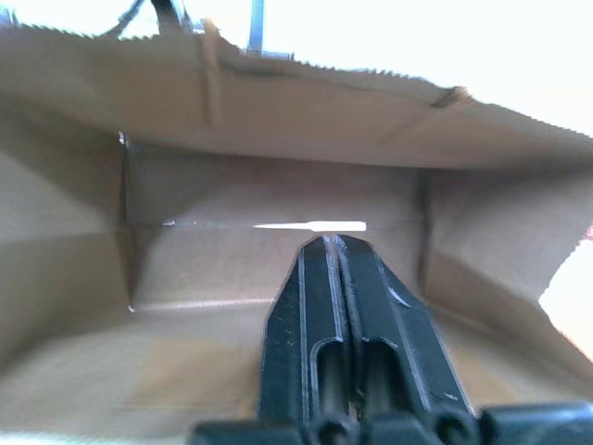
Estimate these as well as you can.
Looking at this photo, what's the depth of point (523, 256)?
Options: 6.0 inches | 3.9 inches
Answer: 6.0 inches
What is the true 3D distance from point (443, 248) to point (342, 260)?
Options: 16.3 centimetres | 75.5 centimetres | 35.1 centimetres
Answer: 16.3 centimetres
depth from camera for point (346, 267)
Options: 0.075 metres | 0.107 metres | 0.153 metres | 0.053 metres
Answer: 0.075 metres
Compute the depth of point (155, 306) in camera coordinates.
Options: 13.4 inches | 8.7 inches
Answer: 8.7 inches
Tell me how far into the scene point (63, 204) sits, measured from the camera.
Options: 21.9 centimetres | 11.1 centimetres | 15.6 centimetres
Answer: 15.6 centimetres
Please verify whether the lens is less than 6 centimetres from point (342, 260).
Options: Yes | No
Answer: No
